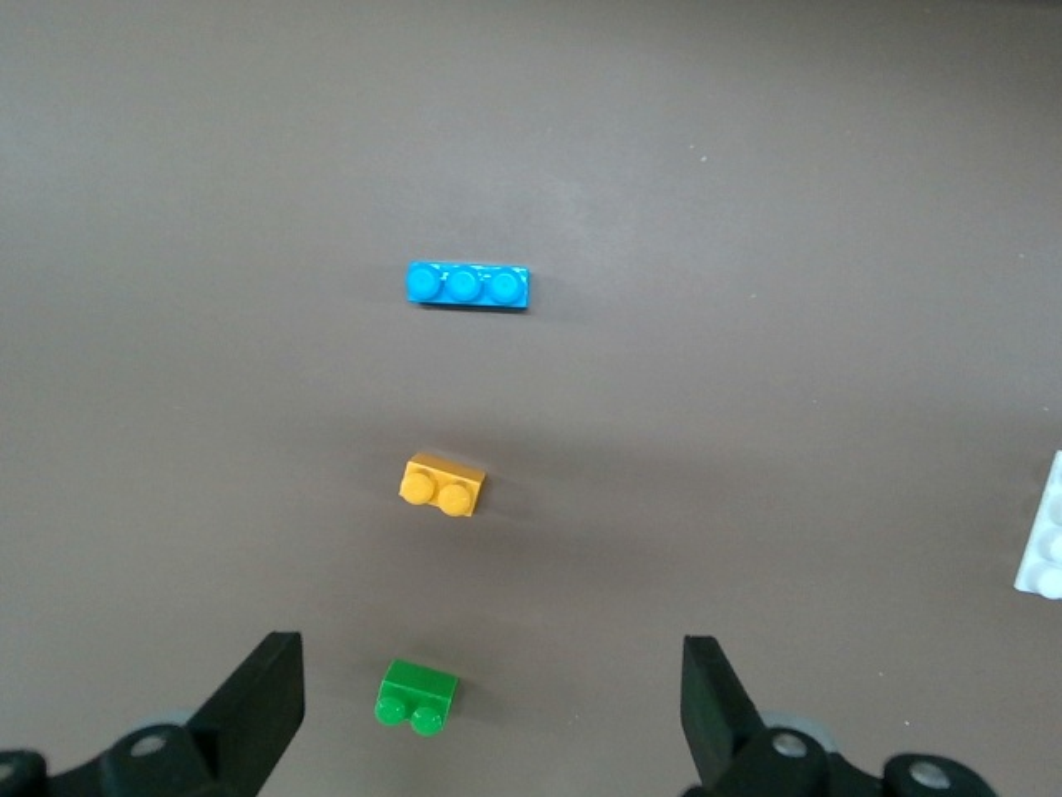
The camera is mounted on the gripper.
- how long is the block at (440, 482)
(1) 2.7 cm (2) 4.1 cm (3) 6.1 cm
- (3) 6.1 cm
- Measured side to side, is the green brick at (415, 693) larger than 10 cm?
(1) No (2) Yes
- (1) No
- Is the block at (440, 482) more than 2 cm wide, edge to edge?
(1) No (2) Yes
- (2) Yes
- From the camera, how far is the green brick at (415, 693)?
(1) 29.6 cm (2) 55.5 cm
- (2) 55.5 cm
- how far away is the block at (440, 482) from the camera in this shot
(1) 26.7 cm (2) 52.6 cm
- (2) 52.6 cm
